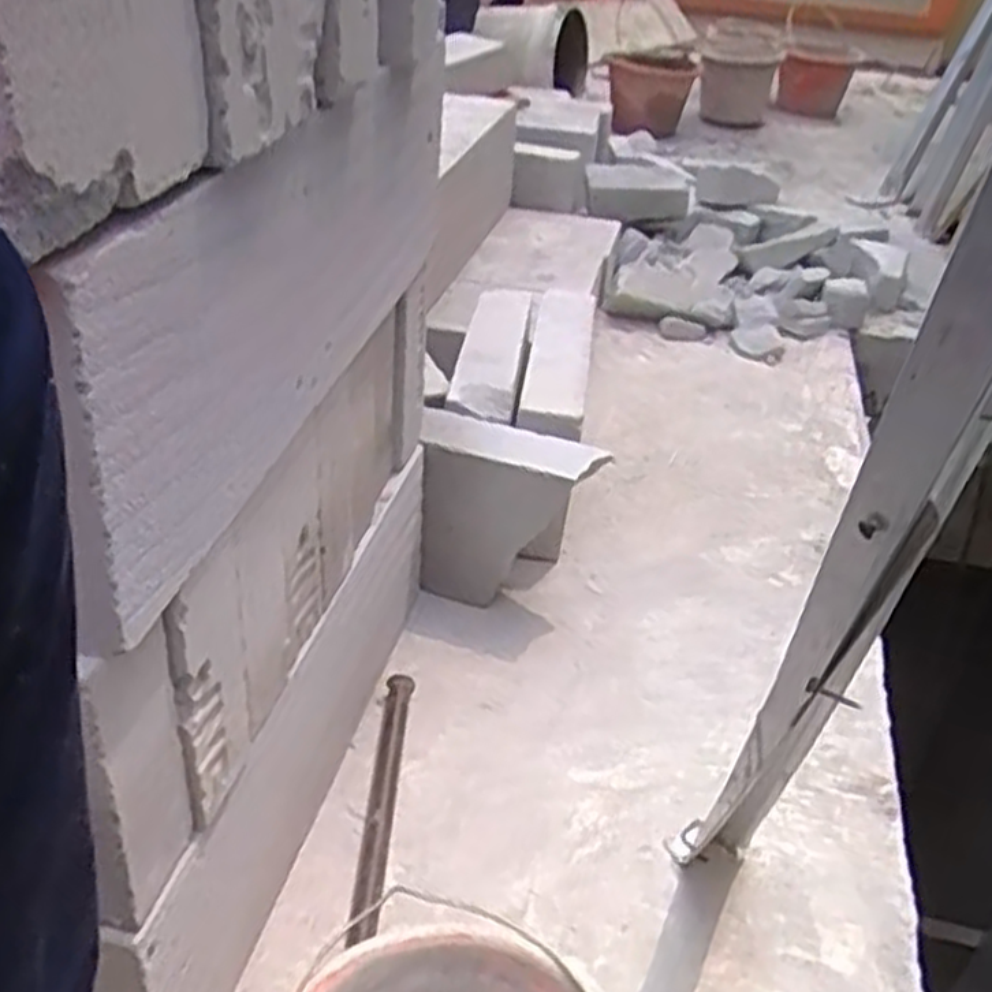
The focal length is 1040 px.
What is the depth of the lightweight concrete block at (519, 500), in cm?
118.1
